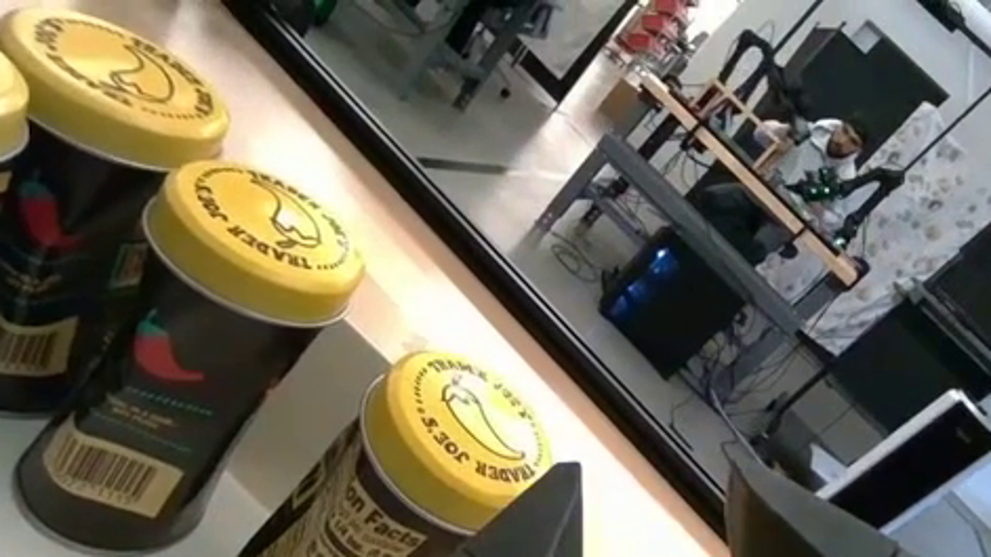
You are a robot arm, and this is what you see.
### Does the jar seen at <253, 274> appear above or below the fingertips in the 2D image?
above

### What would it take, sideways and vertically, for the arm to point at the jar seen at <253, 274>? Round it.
left by 9 cm, up by 2 cm

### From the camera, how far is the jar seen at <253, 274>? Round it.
roughly 15 cm

